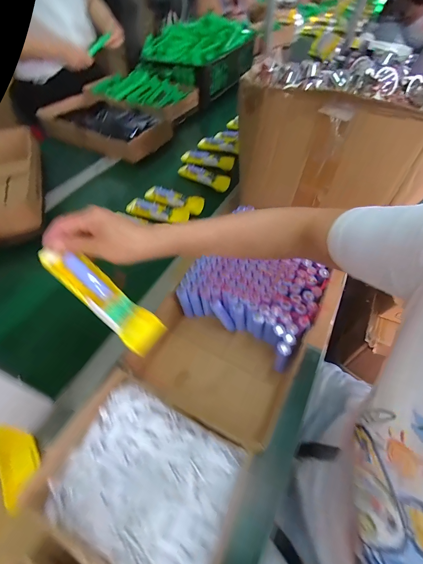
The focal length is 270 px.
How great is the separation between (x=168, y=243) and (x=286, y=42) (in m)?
1.655

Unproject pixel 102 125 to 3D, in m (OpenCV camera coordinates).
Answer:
(-0.323, -0.464, 0.790)

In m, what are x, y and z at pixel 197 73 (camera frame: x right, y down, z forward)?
(-0.051, -0.733, 0.934)

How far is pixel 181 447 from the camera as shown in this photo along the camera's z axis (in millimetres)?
345

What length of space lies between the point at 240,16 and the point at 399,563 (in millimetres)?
2030

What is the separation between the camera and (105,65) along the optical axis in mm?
1035

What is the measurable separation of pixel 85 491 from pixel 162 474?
3.67 inches

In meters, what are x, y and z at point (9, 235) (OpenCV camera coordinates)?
(-0.437, -0.100, 0.574)

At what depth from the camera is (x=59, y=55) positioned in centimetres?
84.3

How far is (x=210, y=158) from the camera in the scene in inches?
30.68

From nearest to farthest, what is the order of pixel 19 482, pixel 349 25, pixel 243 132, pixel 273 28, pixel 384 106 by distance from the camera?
pixel 19 482 → pixel 384 106 → pixel 243 132 → pixel 273 28 → pixel 349 25

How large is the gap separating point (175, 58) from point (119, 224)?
107.0 centimetres

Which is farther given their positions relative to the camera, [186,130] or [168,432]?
[186,130]

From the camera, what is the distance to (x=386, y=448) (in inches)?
8.52

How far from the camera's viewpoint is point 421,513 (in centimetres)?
19.2

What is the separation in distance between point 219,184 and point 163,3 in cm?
128.6

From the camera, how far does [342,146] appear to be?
0.458 meters

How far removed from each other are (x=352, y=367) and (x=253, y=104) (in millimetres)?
785

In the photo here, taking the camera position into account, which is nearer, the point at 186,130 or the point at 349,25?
the point at 186,130

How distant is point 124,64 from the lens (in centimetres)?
110.2

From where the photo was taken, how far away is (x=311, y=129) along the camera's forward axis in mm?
450

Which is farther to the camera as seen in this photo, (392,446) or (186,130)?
(186,130)

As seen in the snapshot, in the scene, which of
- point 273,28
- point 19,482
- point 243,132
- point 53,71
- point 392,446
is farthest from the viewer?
point 273,28
